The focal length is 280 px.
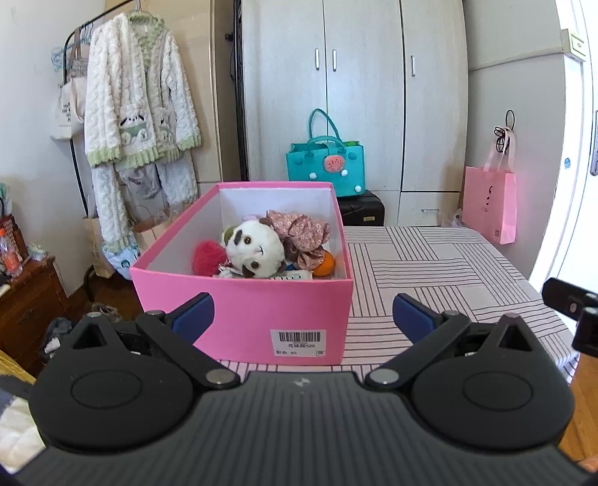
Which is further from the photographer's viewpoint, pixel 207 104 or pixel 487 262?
pixel 207 104

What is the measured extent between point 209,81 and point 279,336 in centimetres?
127.5

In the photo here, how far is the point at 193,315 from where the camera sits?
0.363 ft

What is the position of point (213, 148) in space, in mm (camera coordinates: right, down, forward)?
(-425, -404, 1281)

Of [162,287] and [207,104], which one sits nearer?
[162,287]

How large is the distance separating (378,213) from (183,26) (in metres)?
1.292

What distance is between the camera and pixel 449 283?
38.0cm

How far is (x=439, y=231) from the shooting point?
0.548m

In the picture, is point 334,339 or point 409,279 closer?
point 334,339

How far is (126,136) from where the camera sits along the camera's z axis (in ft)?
2.697

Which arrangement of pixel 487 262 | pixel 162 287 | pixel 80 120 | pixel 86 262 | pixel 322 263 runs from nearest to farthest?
pixel 162 287 → pixel 322 263 → pixel 487 262 → pixel 80 120 → pixel 86 262

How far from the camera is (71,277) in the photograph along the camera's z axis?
3.729 ft

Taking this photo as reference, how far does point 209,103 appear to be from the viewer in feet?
3.897

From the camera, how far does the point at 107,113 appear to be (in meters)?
0.708

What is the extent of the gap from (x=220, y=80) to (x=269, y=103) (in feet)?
1.124

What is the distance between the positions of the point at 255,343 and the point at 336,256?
168 millimetres

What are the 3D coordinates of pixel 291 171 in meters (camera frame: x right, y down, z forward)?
(-0.036, -0.222, 1.039)

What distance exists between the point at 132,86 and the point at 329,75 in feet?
2.624

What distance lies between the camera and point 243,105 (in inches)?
43.76

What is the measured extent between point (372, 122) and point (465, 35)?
749 millimetres

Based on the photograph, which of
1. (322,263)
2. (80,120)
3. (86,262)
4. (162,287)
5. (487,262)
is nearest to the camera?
(162,287)

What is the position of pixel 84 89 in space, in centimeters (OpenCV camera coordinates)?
(-99.8, -65.3, 86.8)

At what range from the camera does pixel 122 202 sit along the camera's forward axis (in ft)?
2.966
